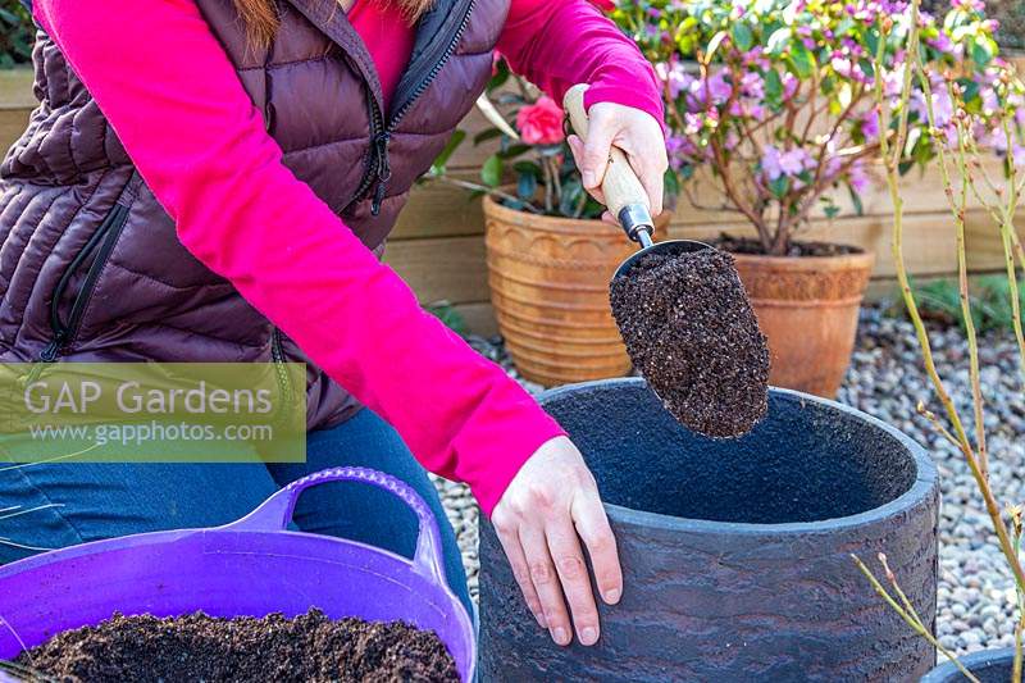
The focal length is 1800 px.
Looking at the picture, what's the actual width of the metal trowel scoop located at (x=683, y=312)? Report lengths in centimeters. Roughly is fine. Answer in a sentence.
The metal trowel scoop located at (x=683, y=312) has a width of 11 cm.
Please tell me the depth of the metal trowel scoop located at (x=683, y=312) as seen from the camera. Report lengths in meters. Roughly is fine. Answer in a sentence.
The distance from the camera to the metal trowel scoop located at (x=683, y=312) is 1.55 m.
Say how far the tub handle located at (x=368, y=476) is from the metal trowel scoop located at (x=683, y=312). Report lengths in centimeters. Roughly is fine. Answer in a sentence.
In the real scene, the tub handle located at (x=368, y=476) and the metal trowel scoop located at (x=683, y=312) are separated by 31 cm, point to point.
